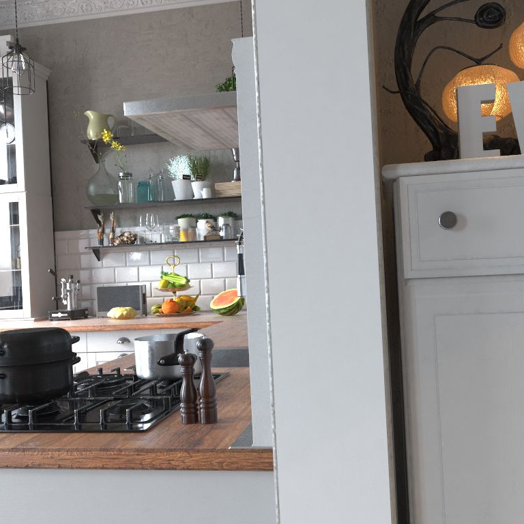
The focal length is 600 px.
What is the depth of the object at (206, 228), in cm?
444.0
